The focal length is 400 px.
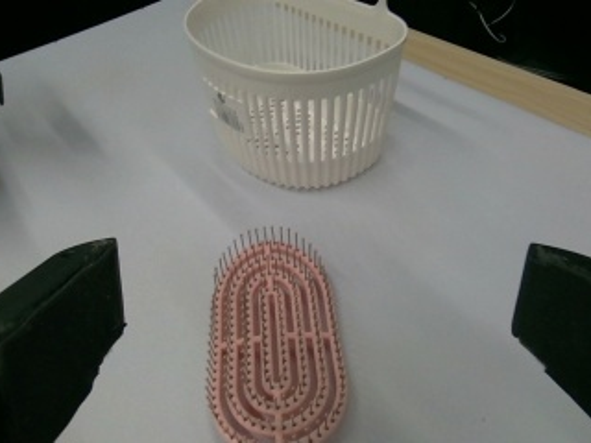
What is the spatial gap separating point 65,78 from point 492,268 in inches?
18.56

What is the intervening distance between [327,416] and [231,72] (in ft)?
0.649

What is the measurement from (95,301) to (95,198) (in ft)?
0.905

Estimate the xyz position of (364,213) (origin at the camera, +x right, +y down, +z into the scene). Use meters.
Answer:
(0.049, -0.006, 0.291)

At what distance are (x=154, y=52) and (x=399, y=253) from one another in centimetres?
38.5

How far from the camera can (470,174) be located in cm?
31.1

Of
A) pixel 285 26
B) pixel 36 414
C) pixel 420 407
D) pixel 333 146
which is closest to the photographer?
pixel 36 414

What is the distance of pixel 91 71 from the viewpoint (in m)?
0.452

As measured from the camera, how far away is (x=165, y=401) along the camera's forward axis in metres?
0.213

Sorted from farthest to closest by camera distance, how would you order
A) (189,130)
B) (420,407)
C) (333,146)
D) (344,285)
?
(189,130)
(333,146)
(344,285)
(420,407)

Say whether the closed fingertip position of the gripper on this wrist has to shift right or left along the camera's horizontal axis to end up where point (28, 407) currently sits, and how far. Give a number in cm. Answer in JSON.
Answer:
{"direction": "left", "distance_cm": 4.3}

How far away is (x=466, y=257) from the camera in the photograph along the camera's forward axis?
26.3cm

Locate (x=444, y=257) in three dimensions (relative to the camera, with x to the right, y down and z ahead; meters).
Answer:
(0.096, 0.023, 0.264)

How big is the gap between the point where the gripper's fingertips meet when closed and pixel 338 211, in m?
0.184

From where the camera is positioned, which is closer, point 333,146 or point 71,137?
point 333,146

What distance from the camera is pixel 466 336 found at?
9.01 inches

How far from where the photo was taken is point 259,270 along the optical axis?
24.7cm

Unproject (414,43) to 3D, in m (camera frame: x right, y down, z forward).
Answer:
(0.142, -0.214, 0.487)

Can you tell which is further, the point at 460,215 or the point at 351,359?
the point at 460,215

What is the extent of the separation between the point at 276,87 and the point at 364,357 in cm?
16.2

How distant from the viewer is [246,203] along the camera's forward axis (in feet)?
0.996

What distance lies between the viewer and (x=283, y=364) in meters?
0.209

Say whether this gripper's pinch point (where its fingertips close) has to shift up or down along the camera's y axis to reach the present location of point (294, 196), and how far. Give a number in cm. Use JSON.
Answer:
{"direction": "up", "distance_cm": 2.5}

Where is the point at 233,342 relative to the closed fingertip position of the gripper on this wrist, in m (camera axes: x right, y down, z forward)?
(-0.038, 0.061, 0.109)

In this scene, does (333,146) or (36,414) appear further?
(333,146)

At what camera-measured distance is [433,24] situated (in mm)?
1286

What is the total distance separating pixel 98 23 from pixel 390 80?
542 mm
